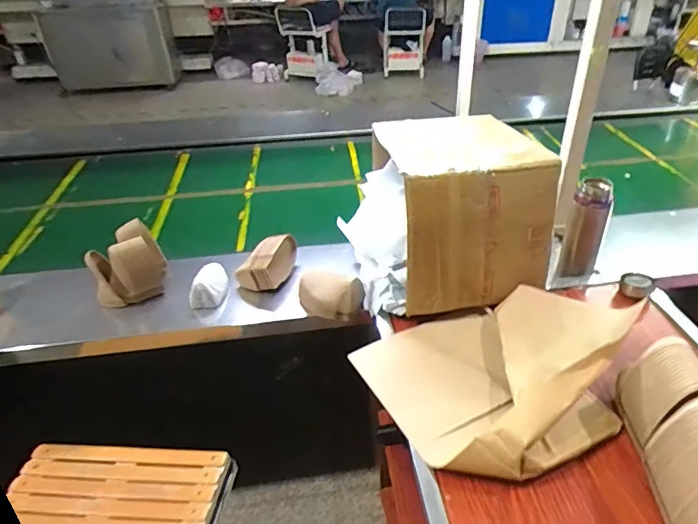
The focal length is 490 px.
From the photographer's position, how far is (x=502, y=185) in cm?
83.3

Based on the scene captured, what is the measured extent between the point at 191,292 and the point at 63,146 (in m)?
1.066

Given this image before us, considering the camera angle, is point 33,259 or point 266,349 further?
point 266,349

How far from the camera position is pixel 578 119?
3.476ft

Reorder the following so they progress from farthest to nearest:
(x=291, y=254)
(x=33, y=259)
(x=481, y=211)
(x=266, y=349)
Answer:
1. (x=266, y=349)
2. (x=33, y=259)
3. (x=291, y=254)
4. (x=481, y=211)

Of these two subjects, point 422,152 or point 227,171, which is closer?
point 422,152

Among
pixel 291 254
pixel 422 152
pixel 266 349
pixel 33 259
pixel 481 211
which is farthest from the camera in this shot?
pixel 266 349

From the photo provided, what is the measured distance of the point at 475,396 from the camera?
80.1 centimetres

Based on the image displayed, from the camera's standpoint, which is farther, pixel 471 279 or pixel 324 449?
pixel 324 449

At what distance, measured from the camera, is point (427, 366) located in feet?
2.870

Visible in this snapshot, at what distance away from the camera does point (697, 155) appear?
1733 millimetres

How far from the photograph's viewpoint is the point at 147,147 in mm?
1810

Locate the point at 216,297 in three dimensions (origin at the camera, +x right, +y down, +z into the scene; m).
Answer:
(-0.279, 0.076, 1.068)

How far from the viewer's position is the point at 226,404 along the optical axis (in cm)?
185.3

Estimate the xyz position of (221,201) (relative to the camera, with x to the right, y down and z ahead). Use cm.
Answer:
(-38.9, -18.7, 154.3)

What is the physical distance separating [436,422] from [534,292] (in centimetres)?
31.5

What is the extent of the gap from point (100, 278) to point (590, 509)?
974 millimetres

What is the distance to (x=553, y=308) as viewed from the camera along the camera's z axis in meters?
0.851

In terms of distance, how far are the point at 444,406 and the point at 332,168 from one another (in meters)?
1.076

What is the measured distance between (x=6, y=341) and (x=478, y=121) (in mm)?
1082

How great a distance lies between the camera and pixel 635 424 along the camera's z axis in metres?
0.677

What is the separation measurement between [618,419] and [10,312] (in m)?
1.207

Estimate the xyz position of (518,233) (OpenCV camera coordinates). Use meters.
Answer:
(0.312, -0.052, 0.881)
